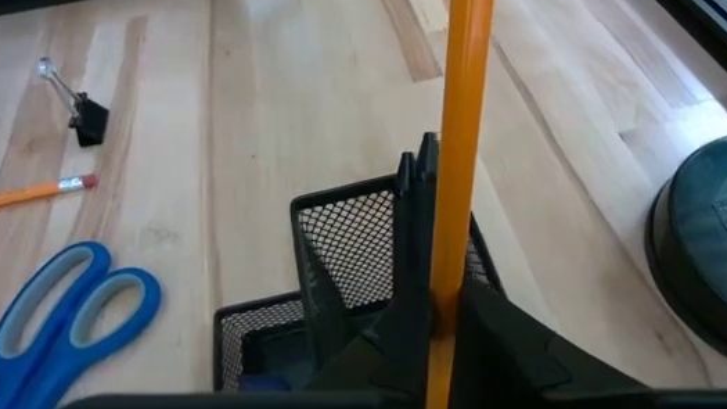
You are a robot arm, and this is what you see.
Input: Moving the small black binder clip @ x=89, y=115 toward the orange pencil @ x=74, y=183: up or down, as seen in the picture?
Options: down | up
Output: down
Input: Hey, the gripper's getting a bit close to the orange pencil @ x=74, y=183 — which way should it scoot sideways to line up?
Options: right | left
Output: left
Input: In the frame, is the small black binder clip @ x=89, y=115 left or right of the gripper jaws?
Options: left | right
Output: left
